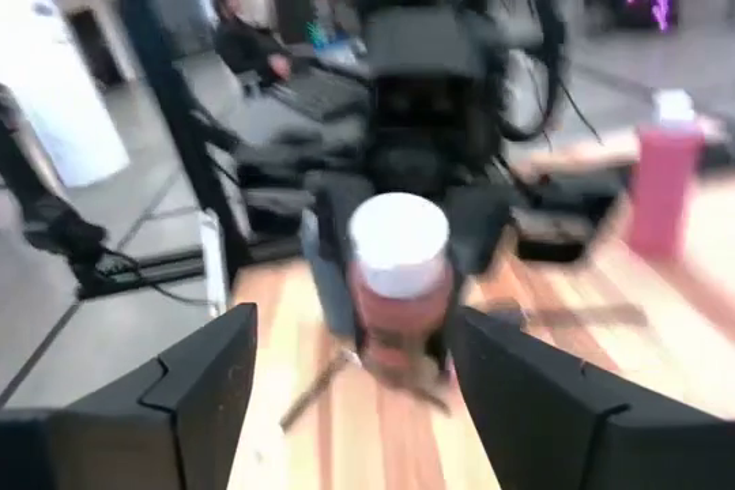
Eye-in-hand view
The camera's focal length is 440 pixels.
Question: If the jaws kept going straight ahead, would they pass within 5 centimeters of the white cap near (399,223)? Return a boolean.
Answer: true

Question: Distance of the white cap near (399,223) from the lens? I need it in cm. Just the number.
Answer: 13.3

